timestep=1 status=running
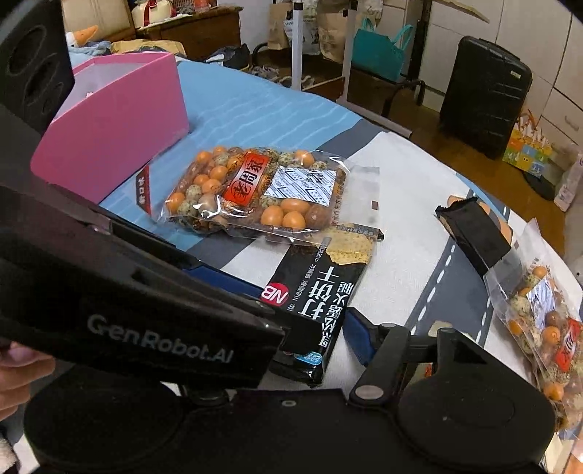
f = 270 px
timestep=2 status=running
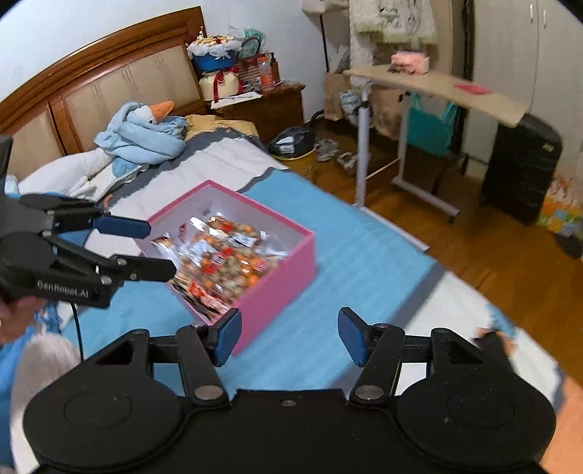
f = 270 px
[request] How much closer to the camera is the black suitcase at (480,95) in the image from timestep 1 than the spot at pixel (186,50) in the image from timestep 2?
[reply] 5.6 in
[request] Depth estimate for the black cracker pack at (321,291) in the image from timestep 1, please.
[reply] 6.2 in
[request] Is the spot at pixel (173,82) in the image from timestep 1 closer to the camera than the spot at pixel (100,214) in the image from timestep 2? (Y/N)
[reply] N
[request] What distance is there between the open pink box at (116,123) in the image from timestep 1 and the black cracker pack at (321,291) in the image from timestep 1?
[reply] 9.7 in
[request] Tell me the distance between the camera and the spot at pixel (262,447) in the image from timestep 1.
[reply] 1.6 in
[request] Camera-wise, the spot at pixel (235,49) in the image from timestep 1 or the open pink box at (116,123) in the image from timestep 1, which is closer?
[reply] The open pink box at (116,123) in the image from timestep 1
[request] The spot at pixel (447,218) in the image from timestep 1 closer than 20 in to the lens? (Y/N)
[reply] Y
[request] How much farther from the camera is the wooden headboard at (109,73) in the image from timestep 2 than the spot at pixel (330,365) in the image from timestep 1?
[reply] 26.6 in
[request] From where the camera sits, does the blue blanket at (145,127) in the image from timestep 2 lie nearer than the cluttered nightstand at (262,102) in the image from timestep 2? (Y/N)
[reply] Y
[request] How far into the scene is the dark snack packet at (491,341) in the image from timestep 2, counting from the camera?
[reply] 12.8 in
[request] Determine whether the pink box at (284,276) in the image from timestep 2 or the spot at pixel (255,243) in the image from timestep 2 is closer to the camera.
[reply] The pink box at (284,276) in the image from timestep 2
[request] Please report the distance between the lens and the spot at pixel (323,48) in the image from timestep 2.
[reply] 56.5 in
